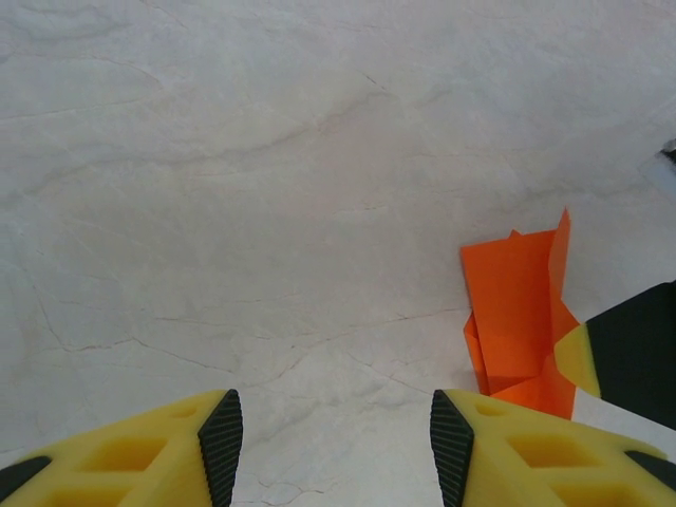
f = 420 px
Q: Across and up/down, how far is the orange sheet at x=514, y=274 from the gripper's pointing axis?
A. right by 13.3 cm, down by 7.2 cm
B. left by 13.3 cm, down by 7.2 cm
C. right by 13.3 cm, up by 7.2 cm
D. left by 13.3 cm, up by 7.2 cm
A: A
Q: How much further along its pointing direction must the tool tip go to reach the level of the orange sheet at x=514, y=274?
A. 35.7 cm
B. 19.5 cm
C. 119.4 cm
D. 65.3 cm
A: B
